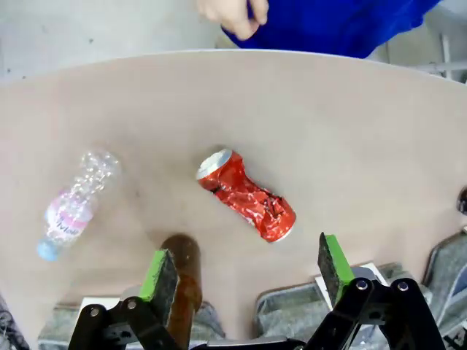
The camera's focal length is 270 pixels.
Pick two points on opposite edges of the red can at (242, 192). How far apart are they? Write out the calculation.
Actual size ≈ 12.7 cm
Opposite edges: (208, 158), (286, 235)
Size in the image = √((286 − 208)² + (235 − 158)²) = 110 px
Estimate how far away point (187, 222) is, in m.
0.331
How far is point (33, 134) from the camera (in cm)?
27.5
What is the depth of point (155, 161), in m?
0.309
